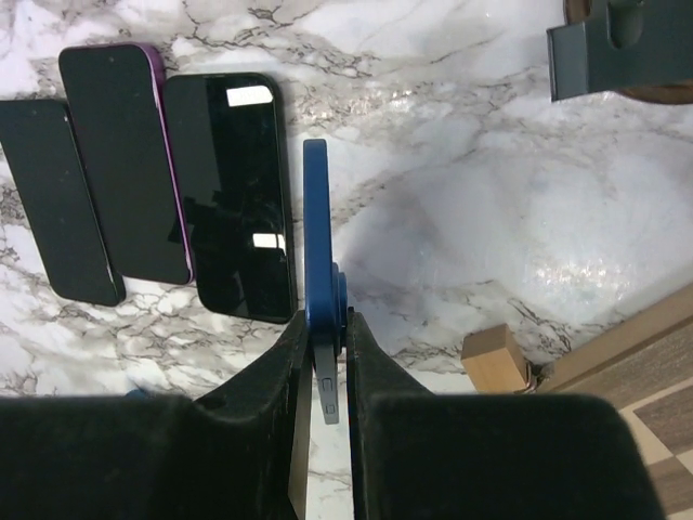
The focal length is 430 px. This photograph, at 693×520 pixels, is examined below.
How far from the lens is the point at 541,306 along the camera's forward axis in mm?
217

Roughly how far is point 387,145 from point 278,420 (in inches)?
6.72

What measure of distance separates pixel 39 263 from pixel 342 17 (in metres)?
0.306

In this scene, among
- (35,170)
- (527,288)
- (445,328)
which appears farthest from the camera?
(35,170)

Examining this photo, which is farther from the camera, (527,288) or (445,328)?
(445,328)

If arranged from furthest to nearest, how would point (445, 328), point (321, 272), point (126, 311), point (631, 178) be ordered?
1. point (126, 311)
2. point (445, 328)
3. point (631, 178)
4. point (321, 272)

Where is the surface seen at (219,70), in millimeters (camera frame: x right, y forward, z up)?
(-70, 228, 103)

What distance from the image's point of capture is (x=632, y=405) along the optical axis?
0.195m

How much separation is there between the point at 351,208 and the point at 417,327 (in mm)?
78

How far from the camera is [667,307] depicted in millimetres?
191

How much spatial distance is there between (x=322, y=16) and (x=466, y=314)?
0.551ft

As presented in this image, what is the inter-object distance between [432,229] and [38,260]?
0.315m

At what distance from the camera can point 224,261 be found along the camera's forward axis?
26.4cm

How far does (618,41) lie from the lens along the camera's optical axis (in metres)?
0.137

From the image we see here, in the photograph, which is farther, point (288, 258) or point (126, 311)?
point (126, 311)

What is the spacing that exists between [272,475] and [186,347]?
10.93 inches

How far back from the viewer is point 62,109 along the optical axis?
0.849 feet

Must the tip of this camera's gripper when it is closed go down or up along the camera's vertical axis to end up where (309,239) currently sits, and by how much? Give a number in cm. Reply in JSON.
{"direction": "up", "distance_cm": 2.6}

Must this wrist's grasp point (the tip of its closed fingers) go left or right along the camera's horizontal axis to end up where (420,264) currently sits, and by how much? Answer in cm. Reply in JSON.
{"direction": "right", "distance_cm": 4.5}

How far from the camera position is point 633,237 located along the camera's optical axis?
0.630 ft

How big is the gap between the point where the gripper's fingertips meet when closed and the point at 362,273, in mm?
97

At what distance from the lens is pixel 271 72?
21.9 centimetres

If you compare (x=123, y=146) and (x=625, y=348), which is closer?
(x=625, y=348)

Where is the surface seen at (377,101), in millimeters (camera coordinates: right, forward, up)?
(14, 207, 79)

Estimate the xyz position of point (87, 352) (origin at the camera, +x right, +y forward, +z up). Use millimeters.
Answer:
(-224, 360, -77)

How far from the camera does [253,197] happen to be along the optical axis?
0.239m

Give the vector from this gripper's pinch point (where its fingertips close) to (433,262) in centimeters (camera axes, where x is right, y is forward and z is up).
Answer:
(5.1, 7.9, 1.9)
